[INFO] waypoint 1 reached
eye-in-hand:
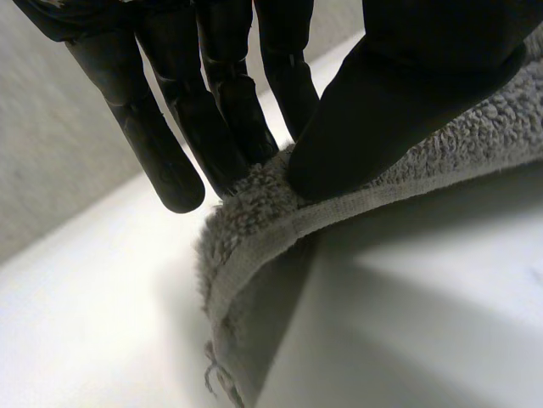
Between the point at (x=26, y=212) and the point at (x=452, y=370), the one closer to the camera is the point at (x=452, y=370).
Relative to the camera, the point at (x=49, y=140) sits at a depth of fifty-two centimetres.
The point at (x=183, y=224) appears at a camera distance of forty-four centimetres.
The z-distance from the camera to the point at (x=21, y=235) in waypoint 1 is fifty-two centimetres.
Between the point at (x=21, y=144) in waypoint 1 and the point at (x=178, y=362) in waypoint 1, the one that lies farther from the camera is the point at (x=21, y=144) in waypoint 1.
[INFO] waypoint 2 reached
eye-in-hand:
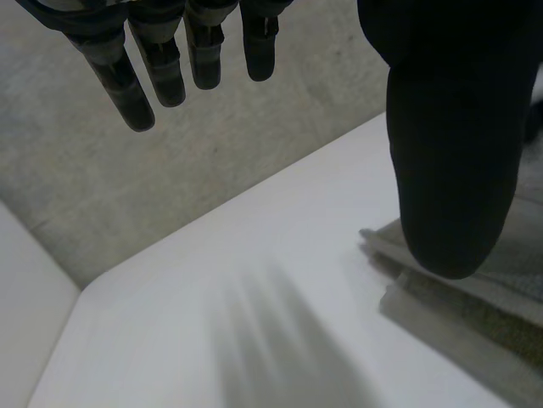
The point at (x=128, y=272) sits sixty centimetres from the camera.
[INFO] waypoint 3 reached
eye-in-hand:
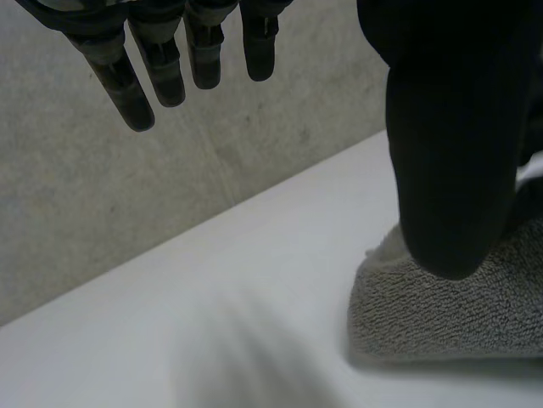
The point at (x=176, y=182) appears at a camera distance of sixty-four centimetres.
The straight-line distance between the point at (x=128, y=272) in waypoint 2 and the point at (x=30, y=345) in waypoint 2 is eighteen centimetres.
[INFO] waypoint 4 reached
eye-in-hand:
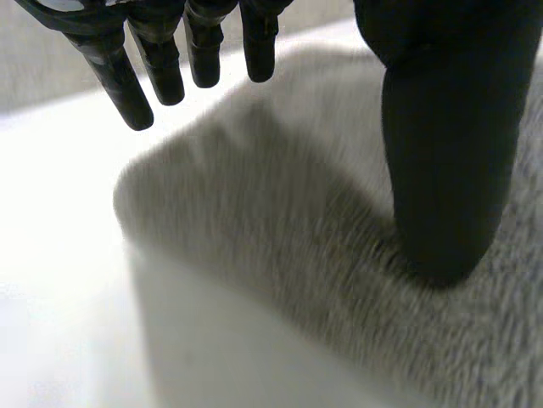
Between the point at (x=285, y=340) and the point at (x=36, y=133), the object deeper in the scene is the point at (x=36, y=133).
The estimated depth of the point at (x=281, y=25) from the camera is sixty-nine centimetres.
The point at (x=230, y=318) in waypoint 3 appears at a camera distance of forty-five centimetres.
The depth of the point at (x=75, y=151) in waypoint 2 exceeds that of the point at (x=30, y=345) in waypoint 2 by fourteen centimetres.
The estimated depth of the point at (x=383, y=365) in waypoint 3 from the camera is thirty-three centimetres.
